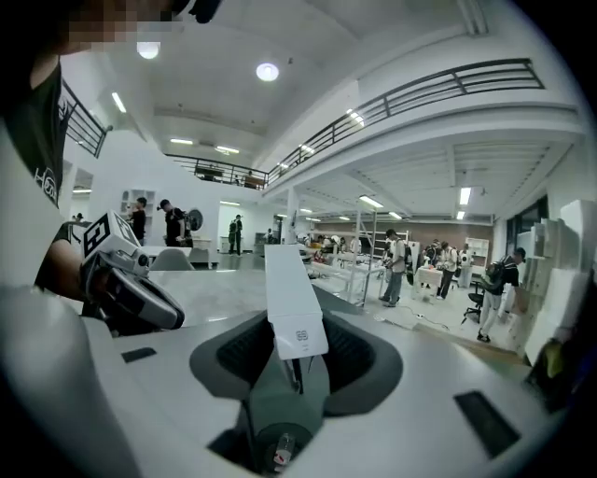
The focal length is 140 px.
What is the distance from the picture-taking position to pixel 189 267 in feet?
3.785

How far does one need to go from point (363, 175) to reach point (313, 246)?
81.55 inches

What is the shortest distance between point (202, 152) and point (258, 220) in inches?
202.51

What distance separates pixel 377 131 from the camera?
154.5 centimetres

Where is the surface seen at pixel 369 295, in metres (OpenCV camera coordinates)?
(1.750, 1.296, 3.094)

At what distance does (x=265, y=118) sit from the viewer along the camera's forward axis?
176.89 inches

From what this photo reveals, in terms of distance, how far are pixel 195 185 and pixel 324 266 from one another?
3912 millimetres

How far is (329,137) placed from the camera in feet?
9.802

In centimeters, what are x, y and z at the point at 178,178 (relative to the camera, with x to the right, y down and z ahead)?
(-303.4, -161.5, 279.0)

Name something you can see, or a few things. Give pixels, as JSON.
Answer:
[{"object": "bin", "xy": [274, 447]}, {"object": "box", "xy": [290, 299]}]

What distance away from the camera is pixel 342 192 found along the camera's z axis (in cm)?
434.0

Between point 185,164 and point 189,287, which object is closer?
point 189,287

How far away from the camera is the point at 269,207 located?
266.43 inches

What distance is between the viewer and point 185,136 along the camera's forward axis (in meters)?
4.864

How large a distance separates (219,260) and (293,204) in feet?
9.754

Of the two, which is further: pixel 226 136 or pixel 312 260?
pixel 226 136

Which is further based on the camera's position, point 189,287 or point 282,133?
point 282,133

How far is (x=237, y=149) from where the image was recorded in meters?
6.574
